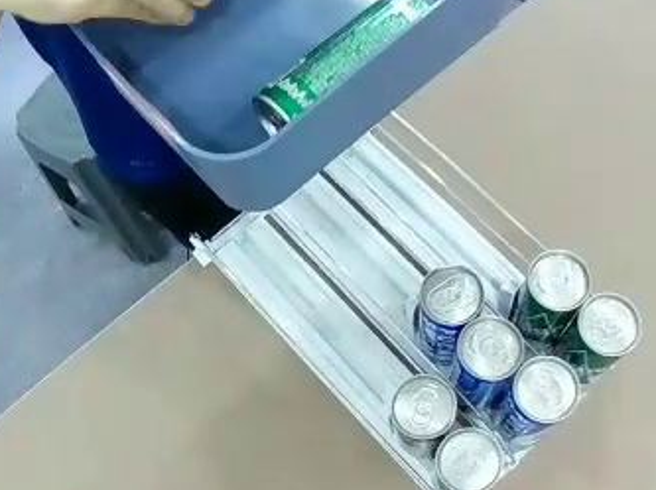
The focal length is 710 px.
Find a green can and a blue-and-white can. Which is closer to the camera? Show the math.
Green can: pixel (298, 97), depth ≈ 43.7 cm
Blue-and-white can: pixel (487, 357), depth ≈ 52.4 cm
Comparison: 43.7 < 52.4
Answer: green can
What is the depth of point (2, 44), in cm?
213.6
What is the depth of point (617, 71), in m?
0.743
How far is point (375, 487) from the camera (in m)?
0.646
